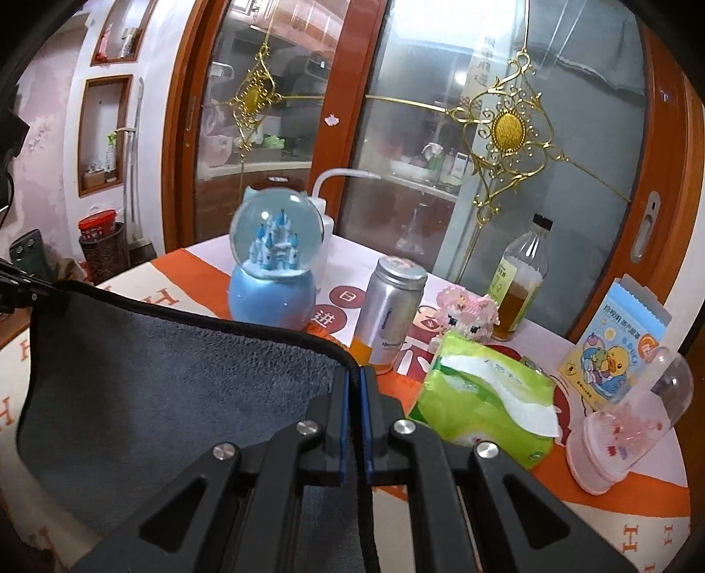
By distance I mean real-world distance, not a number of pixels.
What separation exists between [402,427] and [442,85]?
589 millimetres

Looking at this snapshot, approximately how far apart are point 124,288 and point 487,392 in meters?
0.466

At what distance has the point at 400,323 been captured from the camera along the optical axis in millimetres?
249

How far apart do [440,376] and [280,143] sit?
0.715 meters

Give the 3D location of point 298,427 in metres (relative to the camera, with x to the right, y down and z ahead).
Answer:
(-0.017, 0.037, 0.073)

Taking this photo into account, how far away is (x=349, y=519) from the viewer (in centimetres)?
11.1

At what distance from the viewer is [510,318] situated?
0.348 meters

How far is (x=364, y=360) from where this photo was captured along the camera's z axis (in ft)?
0.888

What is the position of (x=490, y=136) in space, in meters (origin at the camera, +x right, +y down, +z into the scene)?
(0.257, -0.314, 0.389)

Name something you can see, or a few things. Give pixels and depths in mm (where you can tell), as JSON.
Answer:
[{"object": "pink cup", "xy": [625, 432]}, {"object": "grey towel", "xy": [176, 388], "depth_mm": 137}, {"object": "metal can", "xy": [389, 313], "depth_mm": 244}, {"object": "green tissue pack", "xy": [484, 401], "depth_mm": 184}, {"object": "bottle", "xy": [522, 282], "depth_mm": 325}]

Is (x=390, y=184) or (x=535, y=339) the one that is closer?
(x=535, y=339)

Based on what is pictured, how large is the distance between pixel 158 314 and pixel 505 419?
0.870ft

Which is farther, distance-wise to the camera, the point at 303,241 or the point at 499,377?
the point at 303,241

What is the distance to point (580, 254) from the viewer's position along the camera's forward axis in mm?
399

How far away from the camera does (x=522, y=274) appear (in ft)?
1.063

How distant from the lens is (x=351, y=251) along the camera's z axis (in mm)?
543

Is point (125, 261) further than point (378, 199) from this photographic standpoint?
Yes

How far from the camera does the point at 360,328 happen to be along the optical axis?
0.270 metres
